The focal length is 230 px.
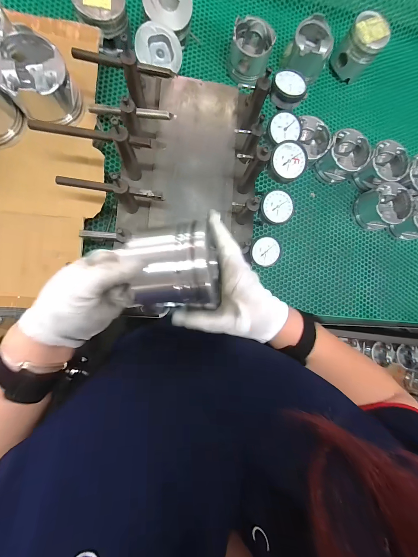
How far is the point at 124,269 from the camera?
205mm

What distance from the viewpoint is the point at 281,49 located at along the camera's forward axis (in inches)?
24.34

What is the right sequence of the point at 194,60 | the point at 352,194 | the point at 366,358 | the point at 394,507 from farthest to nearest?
the point at 352,194 > the point at 194,60 > the point at 366,358 > the point at 394,507

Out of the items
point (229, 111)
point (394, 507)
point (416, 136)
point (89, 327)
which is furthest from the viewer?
point (416, 136)

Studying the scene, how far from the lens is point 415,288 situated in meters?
0.709

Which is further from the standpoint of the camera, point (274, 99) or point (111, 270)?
point (274, 99)

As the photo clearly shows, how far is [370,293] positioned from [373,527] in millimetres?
647

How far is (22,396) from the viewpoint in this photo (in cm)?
22.6

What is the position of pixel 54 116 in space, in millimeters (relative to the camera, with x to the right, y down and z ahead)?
(-278, -292, 412)

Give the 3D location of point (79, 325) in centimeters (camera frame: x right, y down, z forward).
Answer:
(-12.1, 4.4, 21.3)

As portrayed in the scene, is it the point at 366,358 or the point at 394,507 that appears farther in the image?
the point at 366,358

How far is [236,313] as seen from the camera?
24.7 centimetres

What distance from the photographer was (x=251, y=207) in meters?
0.359

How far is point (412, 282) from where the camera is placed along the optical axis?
2.318 ft

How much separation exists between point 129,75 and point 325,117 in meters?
0.569

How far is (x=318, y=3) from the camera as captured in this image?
0.644 meters

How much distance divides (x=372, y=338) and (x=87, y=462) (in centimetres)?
129.4

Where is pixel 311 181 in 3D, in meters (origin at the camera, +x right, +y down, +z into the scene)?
(0.279, -0.264, 0.619)

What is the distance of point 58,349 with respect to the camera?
232mm

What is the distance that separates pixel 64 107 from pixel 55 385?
0.450 meters

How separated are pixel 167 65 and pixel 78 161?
284mm

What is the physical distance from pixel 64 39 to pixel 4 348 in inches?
22.26

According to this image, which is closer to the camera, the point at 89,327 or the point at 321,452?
the point at 321,452
